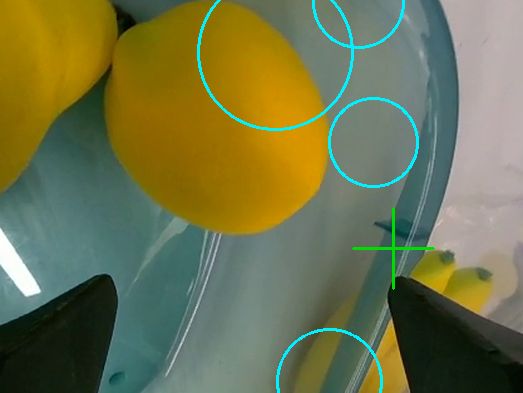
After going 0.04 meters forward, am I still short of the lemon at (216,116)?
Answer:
No
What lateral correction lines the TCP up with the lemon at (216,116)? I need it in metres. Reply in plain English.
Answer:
For the lemon at (216,116): 0.011 meters to the left.
